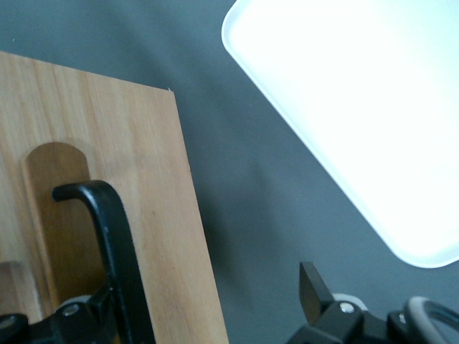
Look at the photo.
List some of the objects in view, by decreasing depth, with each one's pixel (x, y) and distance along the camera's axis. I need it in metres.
- white plastic tray: [371, 87]; 0.296 m
- light wooden board: [129, 135]; 0.186 m
- light wooden board: [70, 255]; 0.134 m

